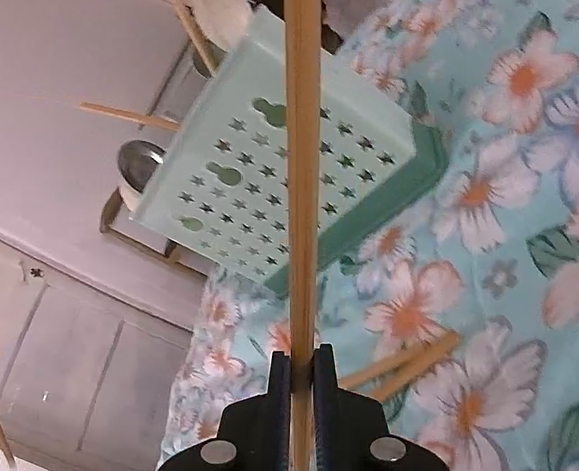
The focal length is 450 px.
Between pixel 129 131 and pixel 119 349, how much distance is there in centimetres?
105.5

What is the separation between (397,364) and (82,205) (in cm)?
197.2

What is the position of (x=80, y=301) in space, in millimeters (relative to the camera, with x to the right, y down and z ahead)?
(-951, 291, 1888)

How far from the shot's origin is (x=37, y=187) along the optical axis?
182.3 centimetres

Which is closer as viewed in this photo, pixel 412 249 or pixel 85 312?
pixel 412 249

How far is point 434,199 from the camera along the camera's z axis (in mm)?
250

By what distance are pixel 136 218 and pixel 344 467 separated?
0.296 metres

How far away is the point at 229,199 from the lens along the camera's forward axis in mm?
309

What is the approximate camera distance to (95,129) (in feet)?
6.707

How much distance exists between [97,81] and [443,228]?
234.7 centimetres

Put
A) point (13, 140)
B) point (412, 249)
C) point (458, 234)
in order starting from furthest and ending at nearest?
point (13, 140) → point (412, 249) → point (458, 234)

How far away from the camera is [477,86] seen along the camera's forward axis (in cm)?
25.3

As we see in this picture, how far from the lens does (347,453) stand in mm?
79

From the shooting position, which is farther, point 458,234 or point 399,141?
point 399,141

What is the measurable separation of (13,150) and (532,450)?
7.312 feet

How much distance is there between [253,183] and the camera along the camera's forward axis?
295 millimetres

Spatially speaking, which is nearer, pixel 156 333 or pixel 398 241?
pixel 398 241

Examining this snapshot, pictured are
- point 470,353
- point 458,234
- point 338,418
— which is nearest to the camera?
point 338,418

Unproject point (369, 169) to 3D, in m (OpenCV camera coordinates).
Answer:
(0.049, -0.041, 0.274)

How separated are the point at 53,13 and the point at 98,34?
1.077 feet

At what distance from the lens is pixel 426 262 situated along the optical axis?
23.1 cm

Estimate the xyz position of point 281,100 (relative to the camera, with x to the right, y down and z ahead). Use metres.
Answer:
(-0.005, -0.076, 0.245)

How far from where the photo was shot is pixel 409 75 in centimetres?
33.3
